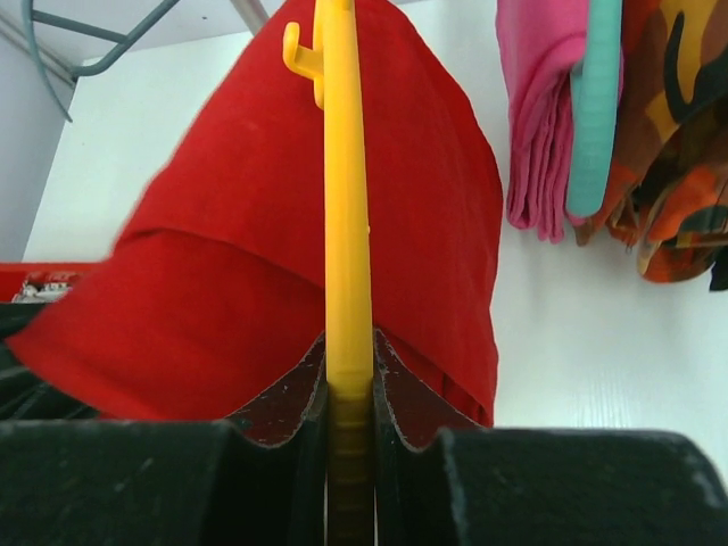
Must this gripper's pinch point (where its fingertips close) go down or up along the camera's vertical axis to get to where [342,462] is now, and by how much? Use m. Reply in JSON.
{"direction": "down", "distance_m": 0.019}

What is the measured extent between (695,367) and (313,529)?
473 mm

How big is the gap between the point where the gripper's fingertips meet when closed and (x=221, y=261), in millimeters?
49

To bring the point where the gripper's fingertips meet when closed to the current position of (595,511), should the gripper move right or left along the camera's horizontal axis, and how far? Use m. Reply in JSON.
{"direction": "right", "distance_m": 0.020}

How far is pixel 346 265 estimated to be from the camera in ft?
0.340

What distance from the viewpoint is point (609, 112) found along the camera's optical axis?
0.567ft

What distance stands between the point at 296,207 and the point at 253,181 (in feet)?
0.056

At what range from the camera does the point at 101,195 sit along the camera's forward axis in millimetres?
713

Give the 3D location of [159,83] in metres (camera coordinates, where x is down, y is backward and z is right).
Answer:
(-0.327, -0.748, -0.346)

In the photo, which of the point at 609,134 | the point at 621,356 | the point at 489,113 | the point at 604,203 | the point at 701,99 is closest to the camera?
the point at 609,134

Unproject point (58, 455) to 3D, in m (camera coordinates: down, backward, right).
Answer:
(0.013, -0.033, -0.023)

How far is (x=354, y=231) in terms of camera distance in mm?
106

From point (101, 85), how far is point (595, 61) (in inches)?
34.60

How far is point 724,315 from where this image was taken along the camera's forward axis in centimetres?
42.3

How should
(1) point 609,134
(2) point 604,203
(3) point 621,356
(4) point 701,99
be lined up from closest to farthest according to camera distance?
(1) point 609,134 < (4) point 701,99 < (2) point 604,203 < (3) point 621,356

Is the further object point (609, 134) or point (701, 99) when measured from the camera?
point (701, 99)

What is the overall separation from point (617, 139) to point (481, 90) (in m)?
0.314

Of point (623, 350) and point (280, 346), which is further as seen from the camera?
point (623, 350)

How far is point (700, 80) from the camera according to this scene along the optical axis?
0.698ft

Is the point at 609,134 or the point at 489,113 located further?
the point at 489,113

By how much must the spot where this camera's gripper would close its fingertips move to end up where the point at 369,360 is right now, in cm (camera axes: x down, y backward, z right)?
(-0.1, 4.8, 0.5)

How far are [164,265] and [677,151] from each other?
1.030 ft

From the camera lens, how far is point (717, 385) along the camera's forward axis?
0.409 metres

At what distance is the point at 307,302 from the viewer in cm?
15.4

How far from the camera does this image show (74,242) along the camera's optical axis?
27.59 inches

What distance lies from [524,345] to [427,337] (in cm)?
31.2

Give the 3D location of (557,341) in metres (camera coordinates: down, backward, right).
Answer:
(0.067, -0.458, 0.200)
